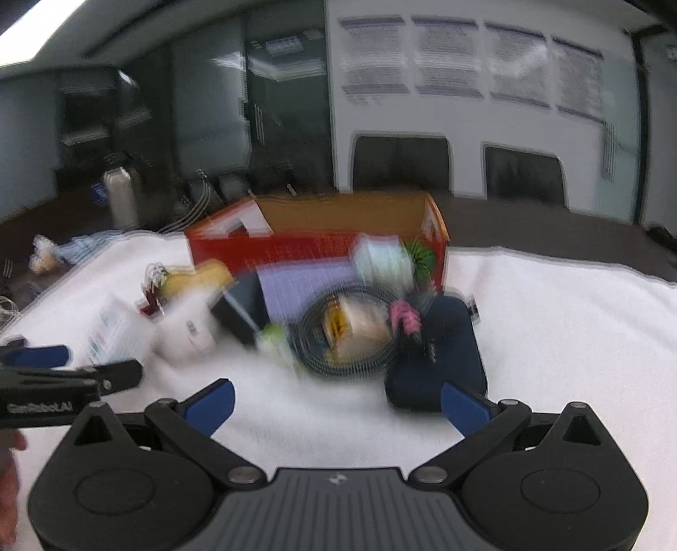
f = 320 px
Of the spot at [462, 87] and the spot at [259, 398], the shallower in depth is the spot at [259, 398].
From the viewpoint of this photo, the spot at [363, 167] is 4.7 ft away.
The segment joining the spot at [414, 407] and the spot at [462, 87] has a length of 9.7 ft.
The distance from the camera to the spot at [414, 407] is 0.6 ft.
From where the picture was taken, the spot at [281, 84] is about 8.9 ft away.
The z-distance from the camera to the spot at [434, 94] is 7.9 ft.
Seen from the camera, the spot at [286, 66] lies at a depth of 8.6 ft.
